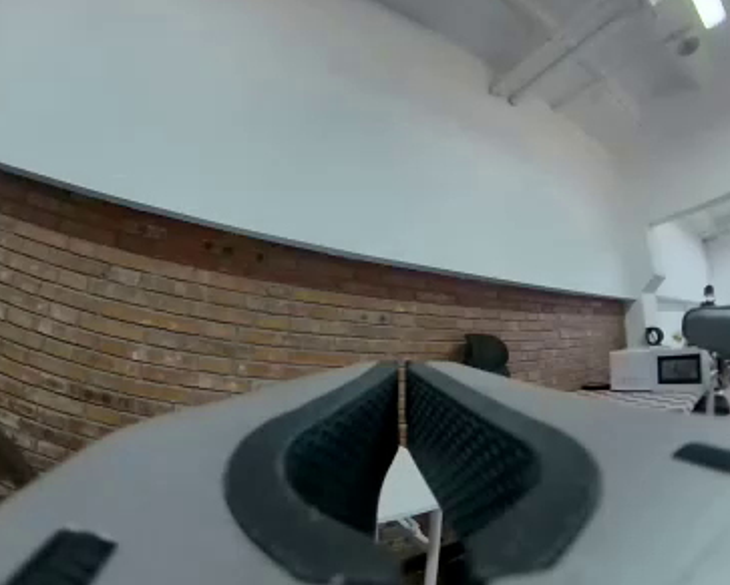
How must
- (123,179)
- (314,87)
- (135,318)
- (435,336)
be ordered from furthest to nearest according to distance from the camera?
(435,336)
(314,87)
(135,318)
(123,179)

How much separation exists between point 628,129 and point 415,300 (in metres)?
3.004

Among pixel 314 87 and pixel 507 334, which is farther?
pixel 507 334

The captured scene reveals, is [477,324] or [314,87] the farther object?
[477,324]

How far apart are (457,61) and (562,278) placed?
160.4 cm

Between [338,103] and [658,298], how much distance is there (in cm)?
334.5

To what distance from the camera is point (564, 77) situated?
1.676m

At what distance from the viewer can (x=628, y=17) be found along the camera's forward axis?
0.847m

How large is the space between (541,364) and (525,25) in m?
2.288

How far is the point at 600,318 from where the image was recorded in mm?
2059

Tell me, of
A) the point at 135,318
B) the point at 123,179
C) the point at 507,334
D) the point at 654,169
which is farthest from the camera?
the point at 654,169

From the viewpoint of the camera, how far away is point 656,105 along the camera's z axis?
184.9 centimetres

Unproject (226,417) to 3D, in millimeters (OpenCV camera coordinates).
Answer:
(-36, 33, 77)

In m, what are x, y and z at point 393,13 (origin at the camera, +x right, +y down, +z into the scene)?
(0.143, -1.736, 1.362)

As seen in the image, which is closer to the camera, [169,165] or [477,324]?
[169,165]

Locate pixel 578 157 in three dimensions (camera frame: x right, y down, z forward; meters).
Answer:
(1.853, -1.080, 2.044)

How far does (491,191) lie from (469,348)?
84.7 centimetres

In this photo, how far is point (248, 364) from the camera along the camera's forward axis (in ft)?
3.538

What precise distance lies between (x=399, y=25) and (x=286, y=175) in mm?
1337

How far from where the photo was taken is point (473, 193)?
143.2cm

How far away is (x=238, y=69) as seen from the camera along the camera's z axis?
3.213 ft

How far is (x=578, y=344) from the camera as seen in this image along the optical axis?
188.2cm

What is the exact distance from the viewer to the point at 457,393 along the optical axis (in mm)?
90
